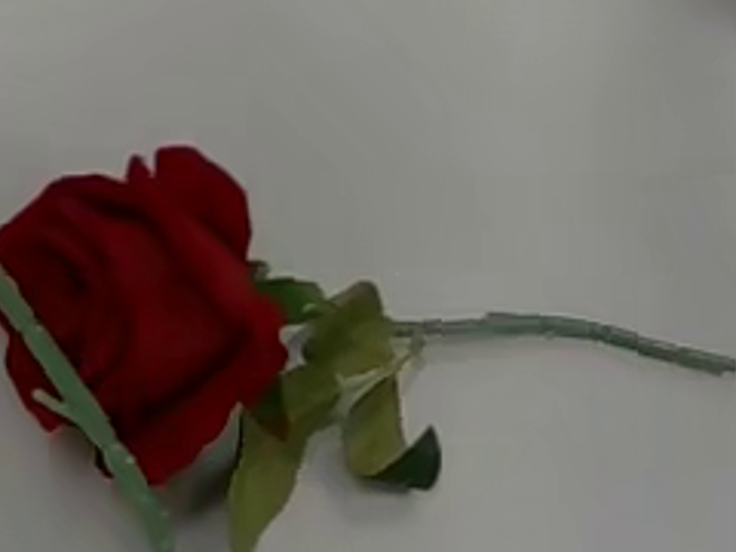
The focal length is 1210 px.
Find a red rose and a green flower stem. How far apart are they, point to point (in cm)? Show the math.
Red rose: pixel (164, 308), depth ≈ 30.7 cm
Green flower stem: pixel (72, 397), depth ≈ 29.4 cm
Offset in the image plane ≈ 3.0 cm
Depth offset = 30.7 - 29.4 = 1.3 cm
Total distance = √(offset in the image plane² + depth offset²) = √(3.0² + 1.3²) = 3.3 cm
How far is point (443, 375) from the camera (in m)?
0.414
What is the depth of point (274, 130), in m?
0.430
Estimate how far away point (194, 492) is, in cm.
35.0
